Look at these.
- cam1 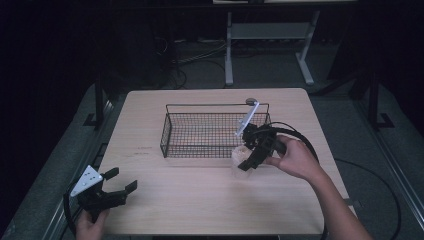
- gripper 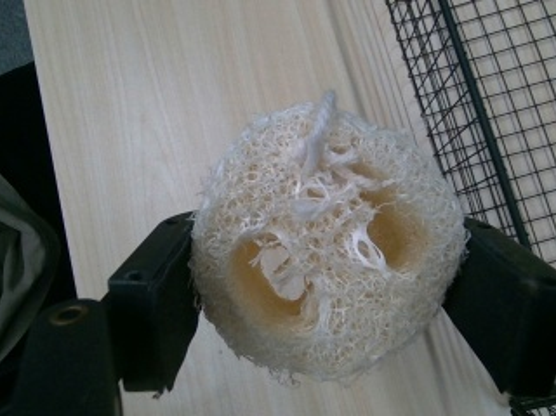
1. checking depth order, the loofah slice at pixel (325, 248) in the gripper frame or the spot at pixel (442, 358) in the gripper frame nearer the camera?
the loofah slice at pixel (325, 248) in the gripper frame
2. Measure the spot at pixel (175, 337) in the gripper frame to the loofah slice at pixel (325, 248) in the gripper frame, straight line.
~3.4 cm
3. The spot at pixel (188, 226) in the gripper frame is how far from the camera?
~8.7 cm
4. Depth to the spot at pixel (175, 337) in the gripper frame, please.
~7.4 cm
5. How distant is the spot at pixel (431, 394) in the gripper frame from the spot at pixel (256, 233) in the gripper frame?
~20.3 cm
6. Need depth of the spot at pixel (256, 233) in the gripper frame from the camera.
~7.0 cm
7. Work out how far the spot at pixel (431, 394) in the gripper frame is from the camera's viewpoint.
~21.7 cm
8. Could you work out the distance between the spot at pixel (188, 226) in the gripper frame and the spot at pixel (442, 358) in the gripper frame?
~19.5 cm
